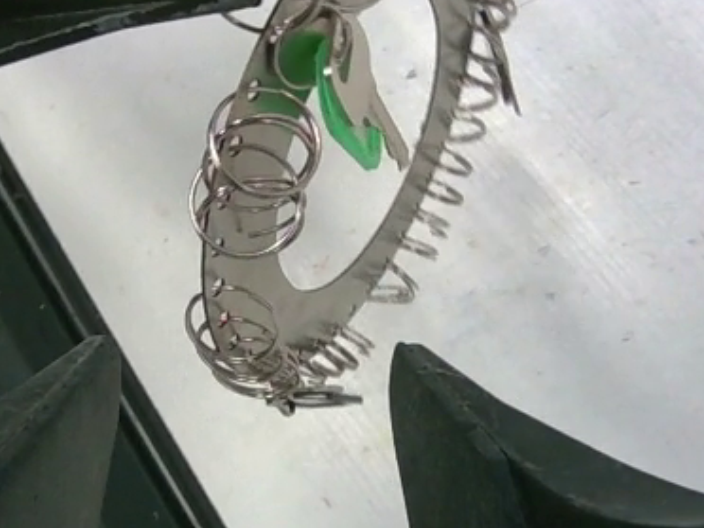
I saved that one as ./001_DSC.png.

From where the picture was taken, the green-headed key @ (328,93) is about 153 millimeters away.
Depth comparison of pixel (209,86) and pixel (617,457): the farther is pixel (209,86).
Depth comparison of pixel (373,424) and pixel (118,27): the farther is pixel (373,424).
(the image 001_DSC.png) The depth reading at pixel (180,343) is 411 millimeters.
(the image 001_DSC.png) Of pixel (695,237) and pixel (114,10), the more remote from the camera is pixel (695,237).
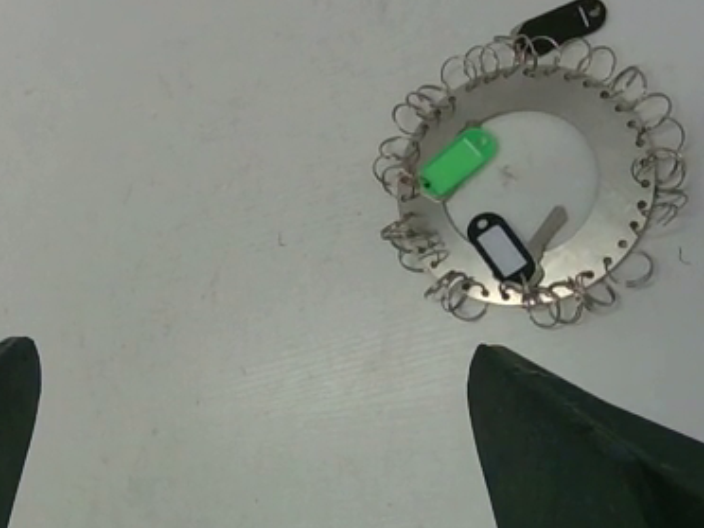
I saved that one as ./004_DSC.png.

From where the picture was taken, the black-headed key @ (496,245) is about 430 millimeters away.
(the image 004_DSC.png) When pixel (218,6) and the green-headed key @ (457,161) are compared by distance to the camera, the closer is the green-headed key @ (457,161).
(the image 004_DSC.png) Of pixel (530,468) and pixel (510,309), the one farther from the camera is pixel (510,309).
